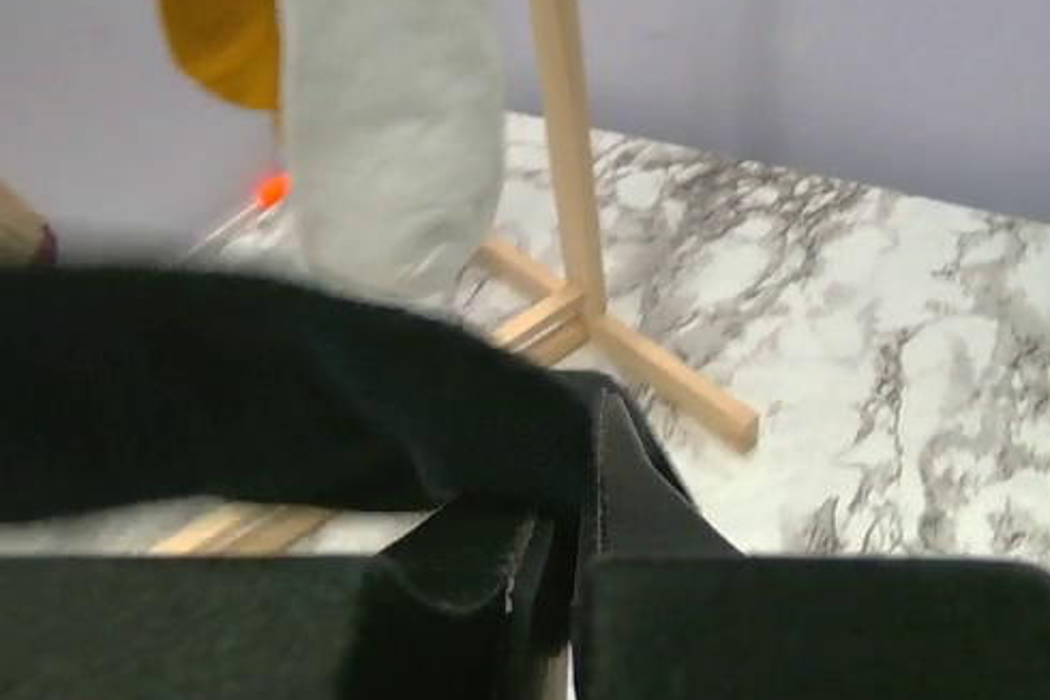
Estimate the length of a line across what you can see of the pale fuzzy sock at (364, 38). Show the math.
Real span ≈ 5.5 cm
Endpoints: (284, 50), (494, 21)
Span in the image = √((494 − 284)² + (50 − 21)²) = 212 px
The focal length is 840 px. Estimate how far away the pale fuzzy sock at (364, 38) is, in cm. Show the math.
Depth = focal length × real span ÷ span in the image = 840 × 5.5 ÷ 212 = 21.8 cm
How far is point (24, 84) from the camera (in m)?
0.524
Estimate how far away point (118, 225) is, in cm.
60.4
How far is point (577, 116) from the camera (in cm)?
43.7
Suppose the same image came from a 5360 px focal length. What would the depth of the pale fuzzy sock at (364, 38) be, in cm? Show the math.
Depth = focal length × real span ÷ span in the image = 5360 × 5.5 ÷ 212 = 139.1 cm
